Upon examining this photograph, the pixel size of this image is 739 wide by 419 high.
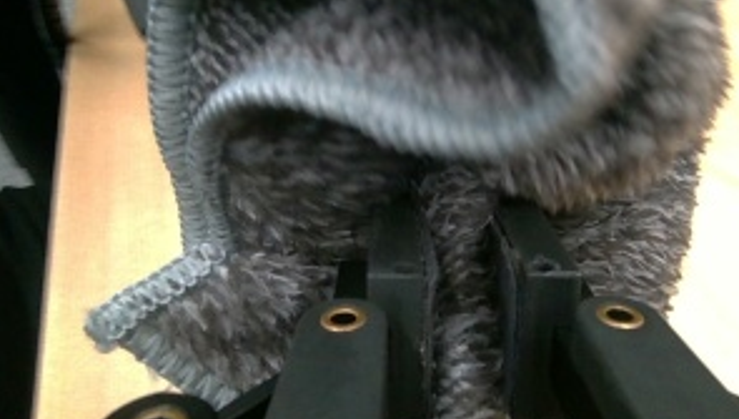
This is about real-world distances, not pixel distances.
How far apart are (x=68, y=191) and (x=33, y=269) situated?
6.1 centimetres

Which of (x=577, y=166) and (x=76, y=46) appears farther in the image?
(x=76, y=46)

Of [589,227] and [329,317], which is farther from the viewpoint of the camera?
[589,227]

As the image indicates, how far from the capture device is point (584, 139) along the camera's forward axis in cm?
8.8

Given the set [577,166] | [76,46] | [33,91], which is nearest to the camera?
[577,166]

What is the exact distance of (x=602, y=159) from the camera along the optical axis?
0.291 ft

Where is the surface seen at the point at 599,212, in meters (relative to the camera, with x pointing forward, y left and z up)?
(0.098, -0.043, 0.000)

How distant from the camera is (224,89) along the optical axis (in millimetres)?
88

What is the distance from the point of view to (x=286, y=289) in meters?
0.10

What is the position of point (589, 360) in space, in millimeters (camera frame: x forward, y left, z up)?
(63, -26, -18)

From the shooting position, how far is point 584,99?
0.232 ft

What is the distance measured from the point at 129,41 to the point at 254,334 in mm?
243

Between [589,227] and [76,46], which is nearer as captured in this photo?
[589,227]

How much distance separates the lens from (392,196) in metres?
0.10

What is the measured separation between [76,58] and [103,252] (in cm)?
12.3

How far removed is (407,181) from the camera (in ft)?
0.31

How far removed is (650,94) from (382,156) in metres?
0.04

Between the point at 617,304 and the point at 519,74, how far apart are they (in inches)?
1.33

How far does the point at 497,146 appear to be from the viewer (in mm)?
76

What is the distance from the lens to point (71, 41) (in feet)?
0.94

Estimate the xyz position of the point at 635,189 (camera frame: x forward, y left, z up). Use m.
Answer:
(0.094, -0.048, 0.004)

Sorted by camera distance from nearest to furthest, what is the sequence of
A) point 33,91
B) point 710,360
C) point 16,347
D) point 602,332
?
point 602,332 < point 710,360 < point 16,347 < point 33,91
